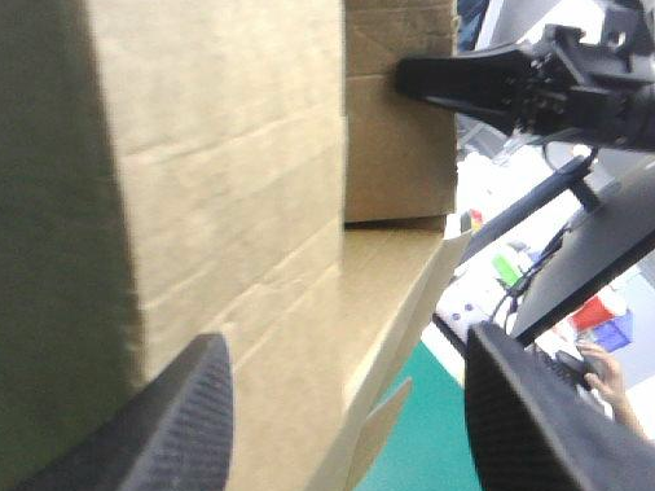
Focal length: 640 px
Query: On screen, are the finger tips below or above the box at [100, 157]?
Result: below
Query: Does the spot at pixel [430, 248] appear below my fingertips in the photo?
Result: no
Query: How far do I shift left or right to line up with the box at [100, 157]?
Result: left: 3.8 centimeters
